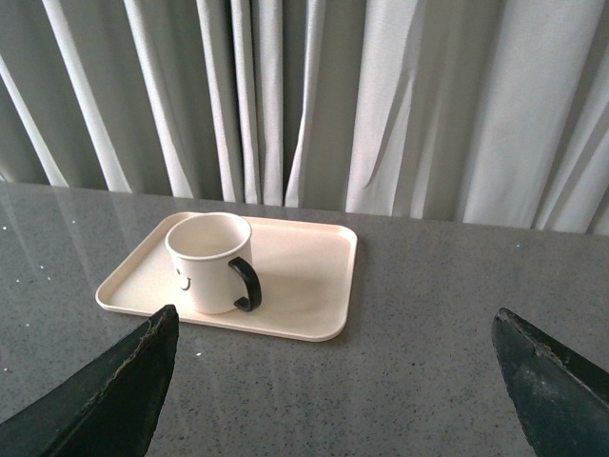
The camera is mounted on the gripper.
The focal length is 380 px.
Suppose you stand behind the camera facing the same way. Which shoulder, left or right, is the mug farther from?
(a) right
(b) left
a
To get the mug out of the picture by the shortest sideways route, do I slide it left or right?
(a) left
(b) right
a
